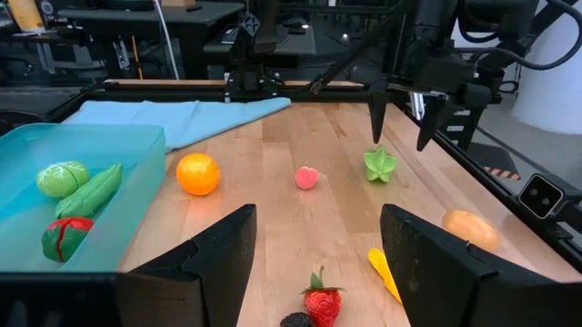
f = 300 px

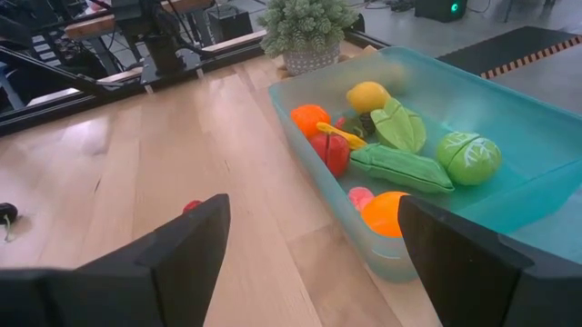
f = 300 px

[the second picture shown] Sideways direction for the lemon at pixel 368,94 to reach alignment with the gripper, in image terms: left.
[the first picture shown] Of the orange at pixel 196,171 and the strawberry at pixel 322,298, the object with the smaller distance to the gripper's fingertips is the strawberry.
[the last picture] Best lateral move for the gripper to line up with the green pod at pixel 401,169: right.
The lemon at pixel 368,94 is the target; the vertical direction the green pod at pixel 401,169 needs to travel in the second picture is up.
